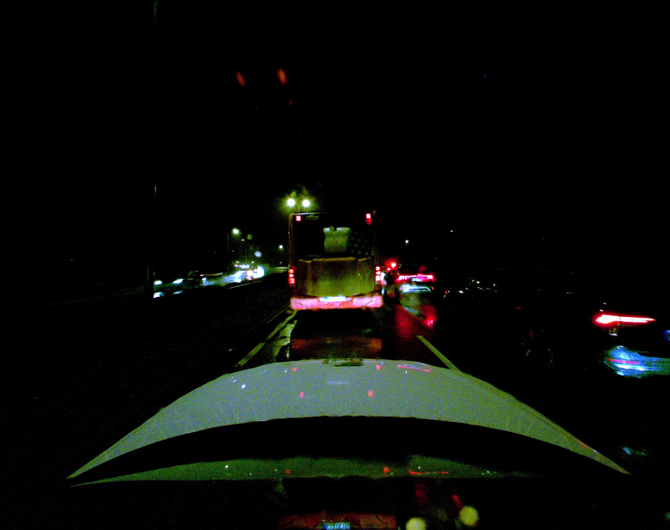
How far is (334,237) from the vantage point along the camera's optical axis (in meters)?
6.64

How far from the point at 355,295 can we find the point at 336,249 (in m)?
1.30

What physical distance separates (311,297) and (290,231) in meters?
1.81

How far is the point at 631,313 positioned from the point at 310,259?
5.96 m

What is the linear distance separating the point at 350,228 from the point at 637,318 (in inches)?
203

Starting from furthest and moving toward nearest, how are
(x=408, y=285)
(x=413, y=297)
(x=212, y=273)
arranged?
(x=212, y=273) → (x=408, y=285) → (x=413, y=297)

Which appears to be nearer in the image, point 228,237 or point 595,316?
point 595,316

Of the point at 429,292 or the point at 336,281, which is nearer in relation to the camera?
the point at 336,281

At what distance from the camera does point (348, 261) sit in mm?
6675

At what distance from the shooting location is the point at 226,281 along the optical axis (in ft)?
31.0

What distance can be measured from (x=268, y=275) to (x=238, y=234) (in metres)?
53.2

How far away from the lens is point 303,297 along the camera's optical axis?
6.66 m

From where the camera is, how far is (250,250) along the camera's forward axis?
6875 centimetres

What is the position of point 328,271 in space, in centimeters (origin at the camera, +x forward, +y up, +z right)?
(665, -21, -31)

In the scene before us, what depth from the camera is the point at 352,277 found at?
664 centimetres

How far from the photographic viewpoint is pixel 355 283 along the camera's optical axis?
21.8ft

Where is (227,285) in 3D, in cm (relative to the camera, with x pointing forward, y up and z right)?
(878, -77, -395)

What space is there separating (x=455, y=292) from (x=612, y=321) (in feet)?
11.1

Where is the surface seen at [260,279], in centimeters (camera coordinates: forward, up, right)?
(1323, -81, -419)

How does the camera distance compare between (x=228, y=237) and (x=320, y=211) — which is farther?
(x=228, y=237)

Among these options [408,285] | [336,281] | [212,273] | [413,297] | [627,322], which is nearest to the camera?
[627,322]

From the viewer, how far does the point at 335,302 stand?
665 cm

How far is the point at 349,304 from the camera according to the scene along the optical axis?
6.63 m
